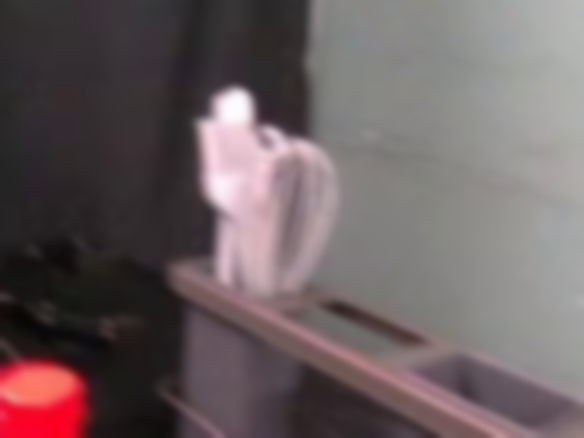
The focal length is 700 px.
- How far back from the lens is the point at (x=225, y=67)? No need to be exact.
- 100 cm
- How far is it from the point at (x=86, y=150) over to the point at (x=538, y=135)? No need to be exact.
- 56 cm
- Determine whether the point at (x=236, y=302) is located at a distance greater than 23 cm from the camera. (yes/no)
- Yes
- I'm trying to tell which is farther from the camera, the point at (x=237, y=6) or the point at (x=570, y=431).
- The point at (x=237, y=6)
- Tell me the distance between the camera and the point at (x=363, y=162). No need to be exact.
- 102 cm
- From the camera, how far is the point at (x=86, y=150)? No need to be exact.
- 93 cm
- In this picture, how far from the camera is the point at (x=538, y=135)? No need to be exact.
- 85 cm
